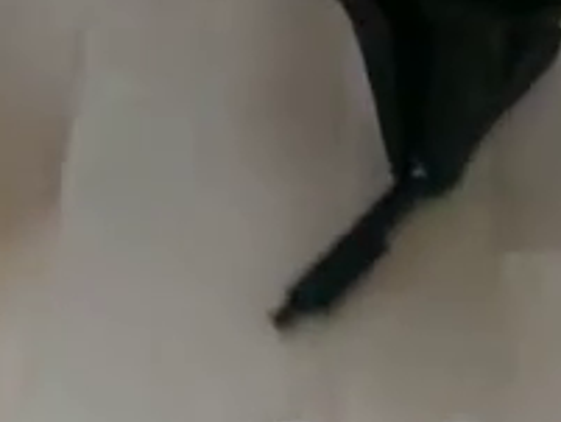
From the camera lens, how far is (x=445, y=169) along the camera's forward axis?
0.277 m

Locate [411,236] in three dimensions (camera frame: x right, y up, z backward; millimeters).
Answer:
(41, -8, -280)

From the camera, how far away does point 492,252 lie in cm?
27.4

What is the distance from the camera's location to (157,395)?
25.7 centimetres

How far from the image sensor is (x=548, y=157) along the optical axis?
29.2 cm

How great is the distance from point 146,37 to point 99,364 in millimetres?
129

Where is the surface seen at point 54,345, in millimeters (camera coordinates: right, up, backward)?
(-68, -40, -269)

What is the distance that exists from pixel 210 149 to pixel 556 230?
0.375ft

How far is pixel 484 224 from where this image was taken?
280mm

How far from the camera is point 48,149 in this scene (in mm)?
311

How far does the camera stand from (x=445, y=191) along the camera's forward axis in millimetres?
286

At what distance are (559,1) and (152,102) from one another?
0.505 ft

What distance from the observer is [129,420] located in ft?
0.833

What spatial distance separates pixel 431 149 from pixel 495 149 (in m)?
0.034

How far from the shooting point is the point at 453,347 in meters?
0.258

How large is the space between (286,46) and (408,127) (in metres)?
0.075

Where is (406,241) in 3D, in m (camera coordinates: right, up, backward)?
(0.039, -0.010, -0.279)
